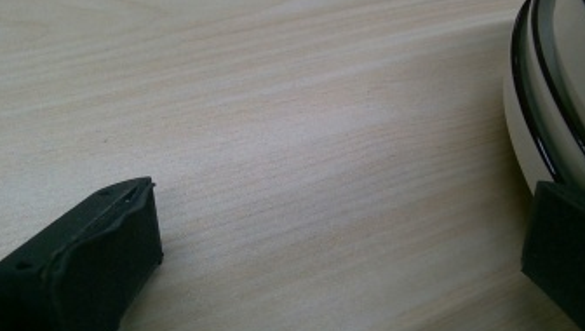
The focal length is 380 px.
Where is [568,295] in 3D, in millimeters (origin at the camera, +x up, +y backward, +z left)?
(-27, -75, -57)

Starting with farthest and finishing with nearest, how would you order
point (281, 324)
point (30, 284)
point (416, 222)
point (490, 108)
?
point (490, 108), point (416, 222), point (281, 324), point (30, 284)

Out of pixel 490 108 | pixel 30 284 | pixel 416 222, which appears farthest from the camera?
pixel 490 108

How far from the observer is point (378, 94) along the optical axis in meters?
0.14

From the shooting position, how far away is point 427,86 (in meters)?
0.15

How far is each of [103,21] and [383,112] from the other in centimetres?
10.6

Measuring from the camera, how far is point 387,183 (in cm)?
12.1

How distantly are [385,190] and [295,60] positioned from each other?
6.1 cm

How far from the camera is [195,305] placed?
9.4cm

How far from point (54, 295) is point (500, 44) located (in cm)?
18.6

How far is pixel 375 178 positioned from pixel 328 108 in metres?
0.03

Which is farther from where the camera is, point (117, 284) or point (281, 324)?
point (281, 324)

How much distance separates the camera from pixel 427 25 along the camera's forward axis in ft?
0.55

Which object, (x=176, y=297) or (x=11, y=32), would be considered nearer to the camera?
(x=176, y=297)

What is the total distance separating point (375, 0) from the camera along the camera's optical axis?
17.0 cm

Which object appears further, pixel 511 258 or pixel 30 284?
pixel 511 258

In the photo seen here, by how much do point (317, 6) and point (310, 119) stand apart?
61 mm

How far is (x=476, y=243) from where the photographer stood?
114 millimetres

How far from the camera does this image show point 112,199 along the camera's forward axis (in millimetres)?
75

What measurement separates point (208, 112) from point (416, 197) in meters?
0.07

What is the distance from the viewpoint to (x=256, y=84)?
134 millimetres

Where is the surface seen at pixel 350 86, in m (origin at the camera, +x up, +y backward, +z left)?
(0.029, -0.140, -0.022)

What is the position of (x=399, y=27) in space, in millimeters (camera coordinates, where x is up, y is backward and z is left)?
(60, -163, -47)
